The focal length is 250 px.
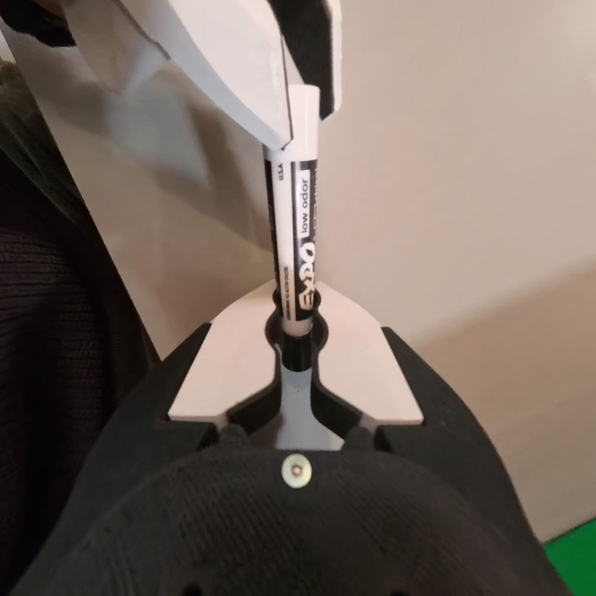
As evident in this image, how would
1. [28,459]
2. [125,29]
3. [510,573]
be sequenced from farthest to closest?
[28,459], [125,29], [510,573]

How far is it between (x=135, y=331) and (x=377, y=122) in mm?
224

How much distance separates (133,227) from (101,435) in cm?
12.4

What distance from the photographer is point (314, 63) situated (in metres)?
0.075

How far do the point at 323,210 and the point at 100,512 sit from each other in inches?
5.89

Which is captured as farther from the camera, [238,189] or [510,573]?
[238,189]

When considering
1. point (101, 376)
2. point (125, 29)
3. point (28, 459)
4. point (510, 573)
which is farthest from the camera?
point (101, 376)

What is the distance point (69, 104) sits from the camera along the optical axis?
0.476 feet

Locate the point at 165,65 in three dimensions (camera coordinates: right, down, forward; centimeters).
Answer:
(-7.8, -13.8, 14.8)

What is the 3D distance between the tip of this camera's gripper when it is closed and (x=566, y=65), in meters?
0.221

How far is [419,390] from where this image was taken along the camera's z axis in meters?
0.072

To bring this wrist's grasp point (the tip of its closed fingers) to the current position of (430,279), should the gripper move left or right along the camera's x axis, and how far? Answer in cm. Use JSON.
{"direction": "right", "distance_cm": 8.1}

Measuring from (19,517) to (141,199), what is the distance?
191 mm

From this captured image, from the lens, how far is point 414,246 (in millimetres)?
153

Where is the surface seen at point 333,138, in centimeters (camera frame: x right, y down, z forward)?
(2.1, -9.7, 15.2)

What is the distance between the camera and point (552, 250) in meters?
0.157

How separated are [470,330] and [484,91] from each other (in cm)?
15.0

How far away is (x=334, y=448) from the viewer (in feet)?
0.491

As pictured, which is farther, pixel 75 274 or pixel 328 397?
pixel 75 274

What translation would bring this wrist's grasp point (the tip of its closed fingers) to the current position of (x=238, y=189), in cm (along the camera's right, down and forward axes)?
(-3.5, -5.8, 0.3)

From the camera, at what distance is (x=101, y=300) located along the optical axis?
186 mm

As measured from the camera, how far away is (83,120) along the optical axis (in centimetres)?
14.5

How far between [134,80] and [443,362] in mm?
189

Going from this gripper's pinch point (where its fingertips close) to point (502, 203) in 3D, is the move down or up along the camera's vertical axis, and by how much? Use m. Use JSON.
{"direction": "up", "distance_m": 0.052}

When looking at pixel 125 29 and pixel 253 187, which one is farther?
pixel 253 187

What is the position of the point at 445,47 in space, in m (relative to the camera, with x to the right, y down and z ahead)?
(0.092, -0.156, 0.156)

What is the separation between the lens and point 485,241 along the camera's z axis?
0.155 meters
